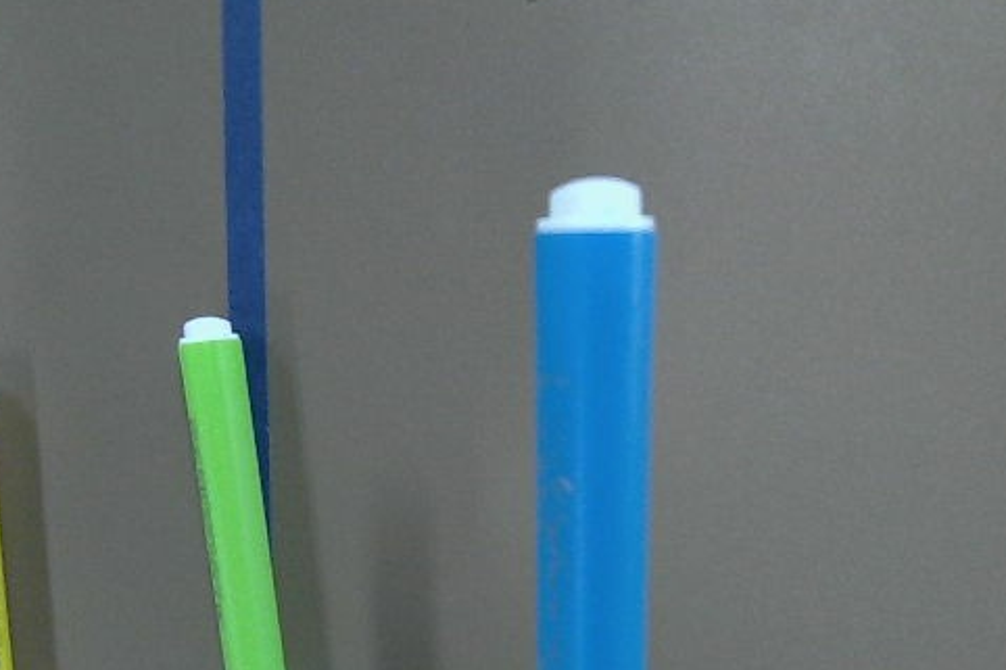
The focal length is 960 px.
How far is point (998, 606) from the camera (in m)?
0.25
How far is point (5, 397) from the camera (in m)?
0.26
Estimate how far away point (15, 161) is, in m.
0.26
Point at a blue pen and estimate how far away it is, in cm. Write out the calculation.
Position in the image: (597, 236)
Edge pixels: (539, 559), (645, 559)
Size in pixels = 645 - 539 = 106 px
Real size ≈ 1.3 cm
Depth = focal length * real size / size in pixels = 960 * 1.3 / 106 = 11.8 cm
